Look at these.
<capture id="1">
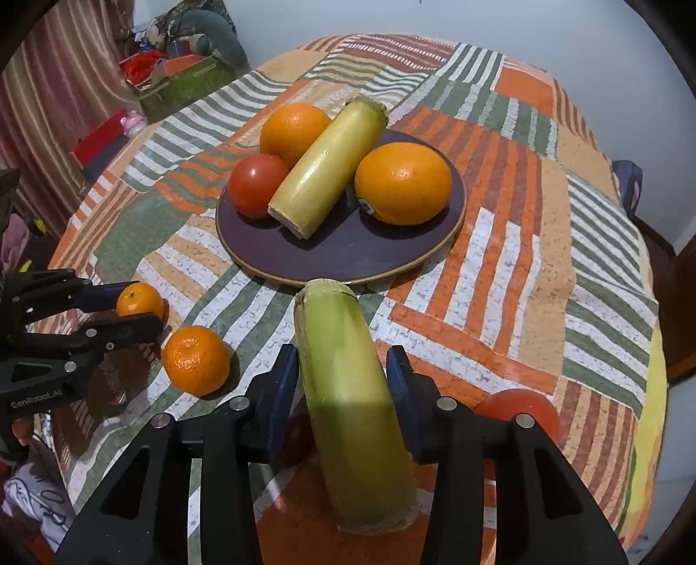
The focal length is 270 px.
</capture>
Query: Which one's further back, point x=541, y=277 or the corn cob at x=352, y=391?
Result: point x=541, y=277
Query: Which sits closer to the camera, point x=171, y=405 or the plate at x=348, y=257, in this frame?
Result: point x=171, y=405
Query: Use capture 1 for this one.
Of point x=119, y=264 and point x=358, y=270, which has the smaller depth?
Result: point x=358, y=270
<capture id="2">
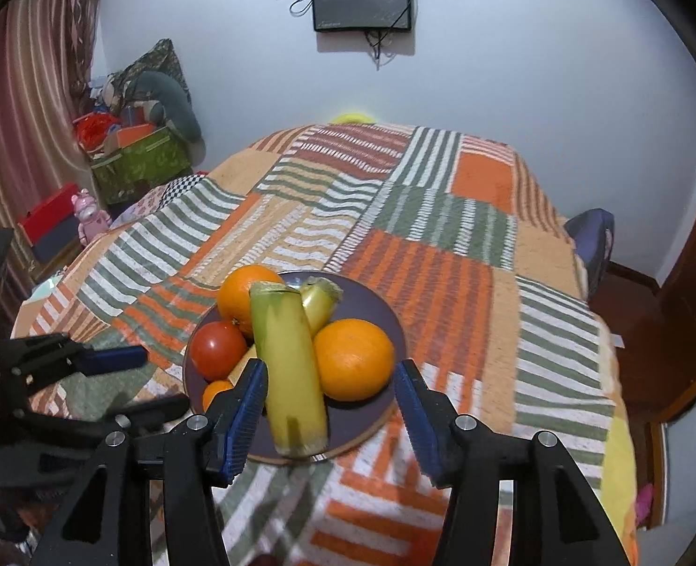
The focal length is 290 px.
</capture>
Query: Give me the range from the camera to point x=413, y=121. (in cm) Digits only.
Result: 112.4
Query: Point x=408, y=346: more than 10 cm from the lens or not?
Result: yes
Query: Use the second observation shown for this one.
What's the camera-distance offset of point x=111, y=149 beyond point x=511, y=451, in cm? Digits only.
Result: 90.4
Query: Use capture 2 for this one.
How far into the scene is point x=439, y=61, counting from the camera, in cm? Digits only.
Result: 90.1
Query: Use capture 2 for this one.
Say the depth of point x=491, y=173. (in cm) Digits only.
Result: 48.0
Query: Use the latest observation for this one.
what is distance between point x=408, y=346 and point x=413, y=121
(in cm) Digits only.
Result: 120.4
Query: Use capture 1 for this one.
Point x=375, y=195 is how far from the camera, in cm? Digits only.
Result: 15.4
